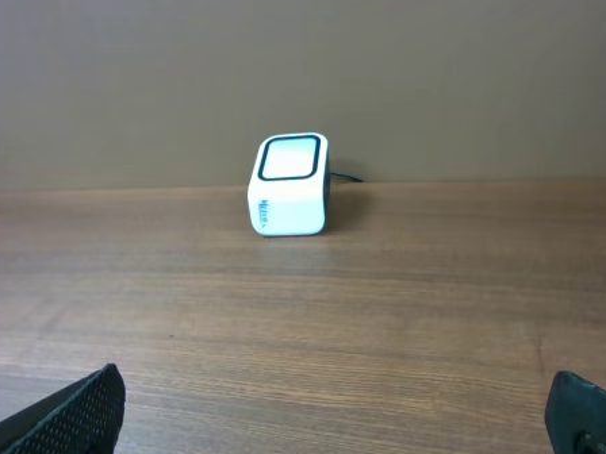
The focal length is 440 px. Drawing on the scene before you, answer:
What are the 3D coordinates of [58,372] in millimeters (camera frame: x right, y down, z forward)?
(-204, 122, 381)

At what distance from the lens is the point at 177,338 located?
0.397 m

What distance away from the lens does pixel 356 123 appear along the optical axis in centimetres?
59.5

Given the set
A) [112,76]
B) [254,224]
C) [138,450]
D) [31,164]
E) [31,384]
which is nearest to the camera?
[138,450]

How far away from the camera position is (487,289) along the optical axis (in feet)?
1.270

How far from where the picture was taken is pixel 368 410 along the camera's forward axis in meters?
0.298

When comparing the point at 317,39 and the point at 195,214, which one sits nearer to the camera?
the point at 317,39

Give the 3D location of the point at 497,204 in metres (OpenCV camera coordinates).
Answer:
(0.238, -0.027, 0.520)

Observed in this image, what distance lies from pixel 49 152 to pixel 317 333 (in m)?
0.608

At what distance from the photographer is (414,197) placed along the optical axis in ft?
1.859

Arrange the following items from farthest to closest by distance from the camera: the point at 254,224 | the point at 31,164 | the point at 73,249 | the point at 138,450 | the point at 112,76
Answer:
the point at 31,164, the point at 112,76, the point at 73,249, the point at 254,224, the point at 138,450

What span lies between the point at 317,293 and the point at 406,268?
95 millimetres

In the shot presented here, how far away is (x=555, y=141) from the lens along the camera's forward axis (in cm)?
53.9

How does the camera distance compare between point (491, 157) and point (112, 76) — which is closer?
point (491, 157)

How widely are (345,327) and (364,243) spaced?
0.445 feet

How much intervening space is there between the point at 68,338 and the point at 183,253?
0.497ft

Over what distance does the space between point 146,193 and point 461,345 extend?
0.548 m

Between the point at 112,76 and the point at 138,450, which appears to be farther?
the point at 112,76

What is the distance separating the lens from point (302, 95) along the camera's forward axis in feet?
1.952

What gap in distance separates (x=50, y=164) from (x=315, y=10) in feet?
1.692

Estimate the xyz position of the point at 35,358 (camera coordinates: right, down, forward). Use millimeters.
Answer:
(-235, 117, 402)

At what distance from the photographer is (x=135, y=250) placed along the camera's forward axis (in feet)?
1.816

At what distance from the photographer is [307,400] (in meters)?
0.314
